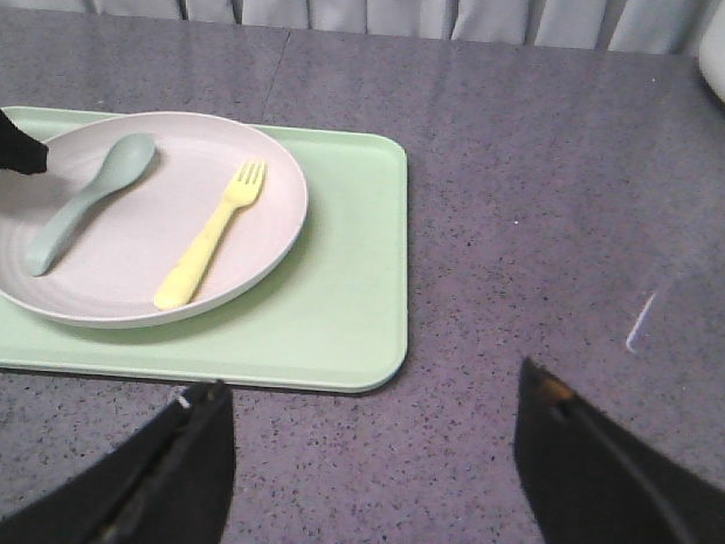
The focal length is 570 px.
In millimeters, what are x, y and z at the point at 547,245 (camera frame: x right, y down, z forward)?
(141, -21, 441)

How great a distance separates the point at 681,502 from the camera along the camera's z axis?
70 millimetres

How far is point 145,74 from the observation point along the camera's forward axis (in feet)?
1.943

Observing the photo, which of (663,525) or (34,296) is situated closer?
(663,525)

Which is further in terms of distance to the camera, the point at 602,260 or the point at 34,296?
the point at 602,260

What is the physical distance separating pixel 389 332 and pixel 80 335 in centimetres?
19.2

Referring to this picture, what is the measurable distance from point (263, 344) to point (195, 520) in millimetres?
265

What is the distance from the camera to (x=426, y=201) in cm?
46.9

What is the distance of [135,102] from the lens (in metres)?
0.553

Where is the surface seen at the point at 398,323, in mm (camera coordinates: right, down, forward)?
(23, 33, 371)

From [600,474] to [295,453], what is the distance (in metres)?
0.254

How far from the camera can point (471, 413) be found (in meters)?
0.337

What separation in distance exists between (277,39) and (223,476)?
64.1cm

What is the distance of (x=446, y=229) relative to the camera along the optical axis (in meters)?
0.446

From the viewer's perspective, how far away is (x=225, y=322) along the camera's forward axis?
0.369m

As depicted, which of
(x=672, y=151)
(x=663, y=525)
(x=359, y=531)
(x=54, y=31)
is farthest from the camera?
(x=54, y=31)

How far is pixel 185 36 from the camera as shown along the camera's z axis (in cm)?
65.7

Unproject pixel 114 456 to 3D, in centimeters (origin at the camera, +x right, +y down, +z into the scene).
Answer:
(-3.6, 2.7, 8.5)

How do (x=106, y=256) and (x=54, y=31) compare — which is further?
(x=54, y=31)

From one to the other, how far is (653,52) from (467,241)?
43.3cm

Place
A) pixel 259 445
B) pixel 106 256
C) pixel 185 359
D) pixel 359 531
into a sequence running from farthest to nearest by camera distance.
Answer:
pixel 106 256
pixel 185 359
pixel 259 445
pixel 359 531

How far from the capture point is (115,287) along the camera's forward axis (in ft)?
1.253

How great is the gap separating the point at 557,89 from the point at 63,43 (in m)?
0.536
